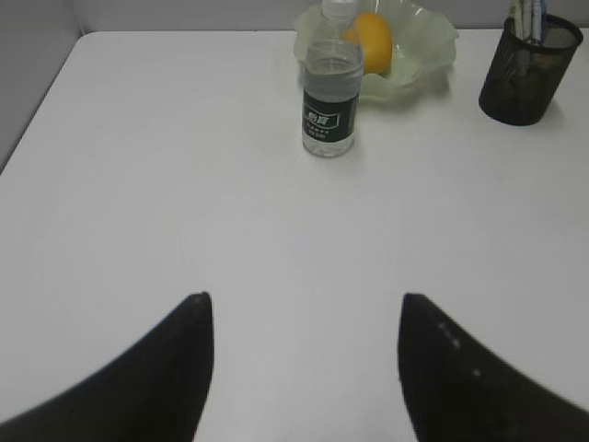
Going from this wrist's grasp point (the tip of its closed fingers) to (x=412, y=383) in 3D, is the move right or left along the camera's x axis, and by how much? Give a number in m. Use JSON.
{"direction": "right", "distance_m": 0.025}

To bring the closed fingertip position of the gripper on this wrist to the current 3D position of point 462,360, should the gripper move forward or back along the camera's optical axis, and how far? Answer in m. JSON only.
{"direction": "back", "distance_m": 0.036}

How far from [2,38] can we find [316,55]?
349mm

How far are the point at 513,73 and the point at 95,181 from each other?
1.542 feet

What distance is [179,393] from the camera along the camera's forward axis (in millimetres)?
93

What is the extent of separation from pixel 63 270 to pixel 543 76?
52.4 cm

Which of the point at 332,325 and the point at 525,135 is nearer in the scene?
the point at 332,325

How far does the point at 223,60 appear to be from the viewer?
638 mm

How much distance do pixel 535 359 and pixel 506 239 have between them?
0.117 meters

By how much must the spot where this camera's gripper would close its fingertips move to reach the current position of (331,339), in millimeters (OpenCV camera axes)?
(27, 73, 243)

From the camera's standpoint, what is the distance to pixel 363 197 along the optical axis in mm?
466

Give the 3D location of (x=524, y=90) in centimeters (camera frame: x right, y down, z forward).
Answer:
(25.8, -12.7, 51.3)

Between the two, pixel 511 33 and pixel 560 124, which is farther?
pixel 560 124

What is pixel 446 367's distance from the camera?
0.086 m

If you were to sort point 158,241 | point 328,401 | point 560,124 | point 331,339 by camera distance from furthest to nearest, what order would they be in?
1. point 560,124
2. point 158,241
3. point 331,339
4. point 328,401

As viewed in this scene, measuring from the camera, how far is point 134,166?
0.495 m

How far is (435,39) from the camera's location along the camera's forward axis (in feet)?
2.007

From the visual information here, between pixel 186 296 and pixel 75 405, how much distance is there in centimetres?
32.6

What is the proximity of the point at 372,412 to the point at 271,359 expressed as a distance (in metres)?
0.083

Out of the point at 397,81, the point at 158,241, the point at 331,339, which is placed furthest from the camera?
the point at 397,81

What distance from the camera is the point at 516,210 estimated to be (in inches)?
17.91

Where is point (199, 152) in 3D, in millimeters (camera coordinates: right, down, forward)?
(-107, -58, 510)

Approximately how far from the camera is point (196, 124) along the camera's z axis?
0.543 meters

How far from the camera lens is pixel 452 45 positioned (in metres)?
0.585

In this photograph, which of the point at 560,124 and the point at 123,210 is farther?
the point at 560,124

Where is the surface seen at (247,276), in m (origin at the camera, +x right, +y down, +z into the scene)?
(-0.042, 0.064, 0.401)

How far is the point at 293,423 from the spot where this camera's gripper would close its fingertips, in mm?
234
